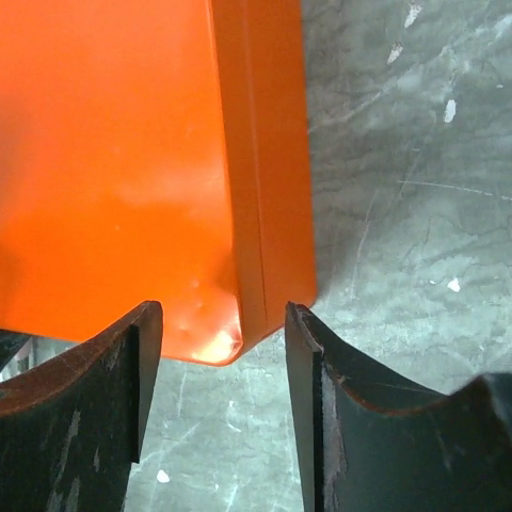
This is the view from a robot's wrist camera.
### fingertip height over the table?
I'd estimate 7.8 cm.

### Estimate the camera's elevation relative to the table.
It's 19.7 cm up.

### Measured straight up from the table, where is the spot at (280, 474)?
Its height is 0.0 cm.

